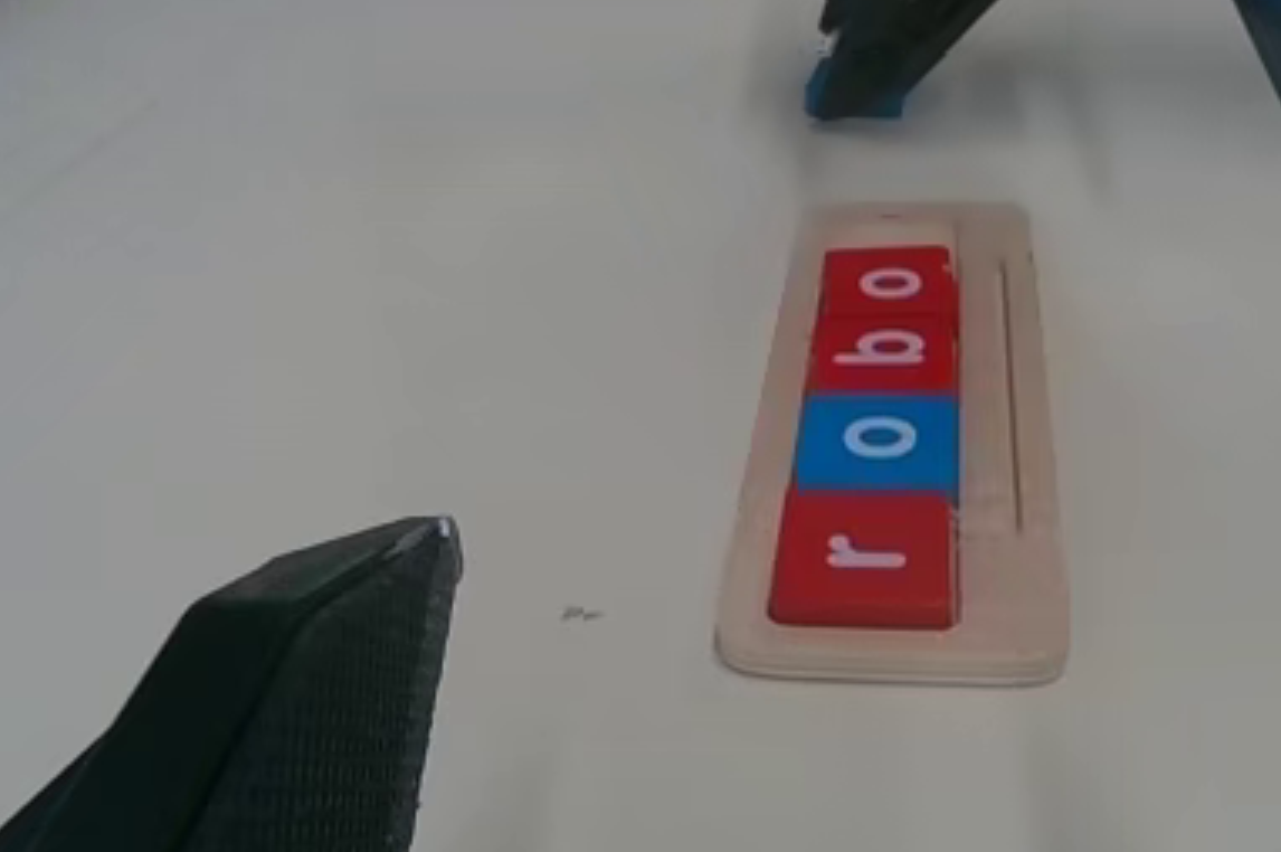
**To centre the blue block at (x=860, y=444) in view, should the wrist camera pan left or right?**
right

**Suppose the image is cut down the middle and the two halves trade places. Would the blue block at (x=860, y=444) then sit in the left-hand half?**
yes

